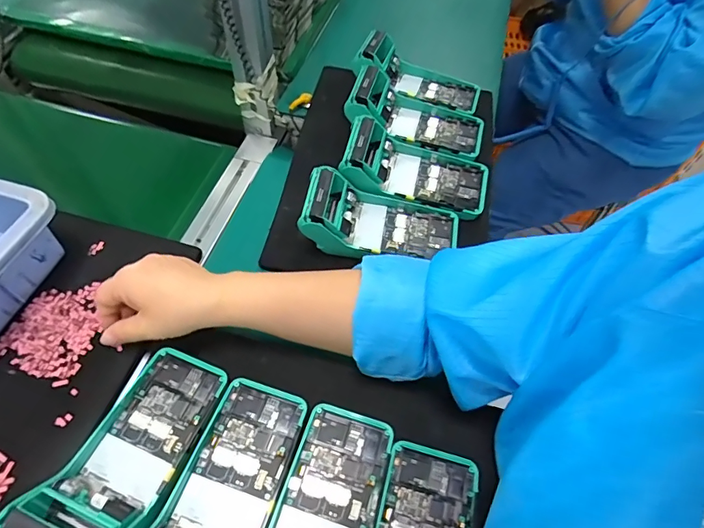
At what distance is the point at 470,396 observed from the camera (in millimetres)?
348

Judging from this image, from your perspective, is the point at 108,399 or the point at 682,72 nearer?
the point at 108,399

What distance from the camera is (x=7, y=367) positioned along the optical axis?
0.398m

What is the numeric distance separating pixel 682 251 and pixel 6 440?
0.497 m

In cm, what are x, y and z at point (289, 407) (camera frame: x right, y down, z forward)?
(-5.4, 12.5, 37.9)

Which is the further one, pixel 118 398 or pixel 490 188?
pixel 490 188

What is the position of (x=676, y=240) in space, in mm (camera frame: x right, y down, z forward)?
(156, -11, 208)

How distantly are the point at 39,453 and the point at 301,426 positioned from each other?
0.708 ft

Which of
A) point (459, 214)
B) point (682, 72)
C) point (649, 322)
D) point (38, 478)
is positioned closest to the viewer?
point (649, 322)

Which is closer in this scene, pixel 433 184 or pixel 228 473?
pixel 228 473

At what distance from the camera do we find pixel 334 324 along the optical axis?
14.98 inches

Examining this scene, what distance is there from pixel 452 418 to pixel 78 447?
316 millimetres

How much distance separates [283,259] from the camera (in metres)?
0.493

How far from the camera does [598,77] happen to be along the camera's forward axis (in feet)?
2.228

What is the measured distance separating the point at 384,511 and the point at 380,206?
311mm

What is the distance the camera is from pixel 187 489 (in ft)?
1.123

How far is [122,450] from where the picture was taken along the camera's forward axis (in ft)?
1.169

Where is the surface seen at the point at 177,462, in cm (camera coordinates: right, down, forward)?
(-13.8, 15.7, 34.4)

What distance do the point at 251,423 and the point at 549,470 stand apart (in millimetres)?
236

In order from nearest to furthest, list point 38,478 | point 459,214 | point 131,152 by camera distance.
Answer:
point 38,478, point 459,214, point 131,152

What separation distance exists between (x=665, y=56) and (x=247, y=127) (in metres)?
0.562

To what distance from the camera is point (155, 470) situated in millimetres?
349

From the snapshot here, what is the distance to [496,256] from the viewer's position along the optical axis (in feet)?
1.088
